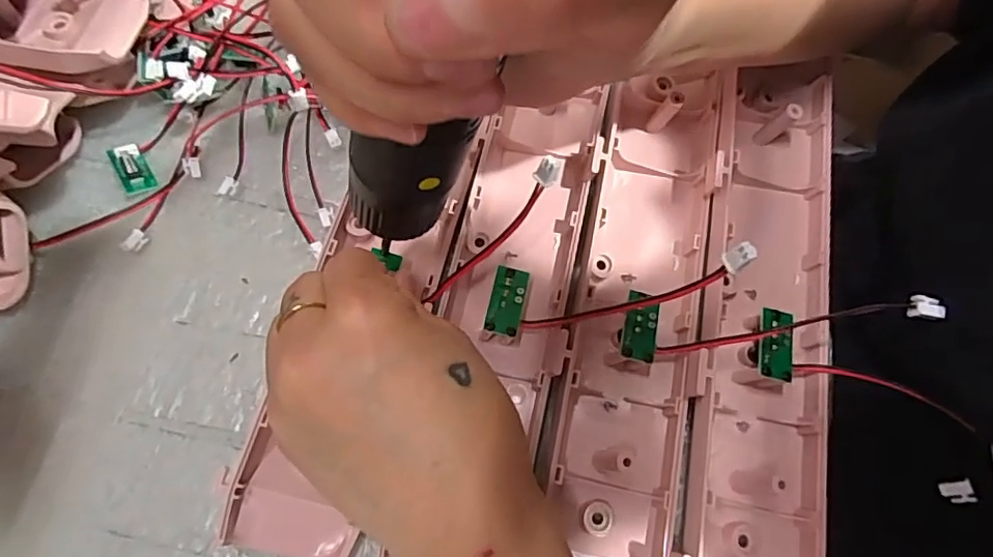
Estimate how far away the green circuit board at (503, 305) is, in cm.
24.4
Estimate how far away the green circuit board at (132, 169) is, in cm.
28.4
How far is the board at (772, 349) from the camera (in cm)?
23.8
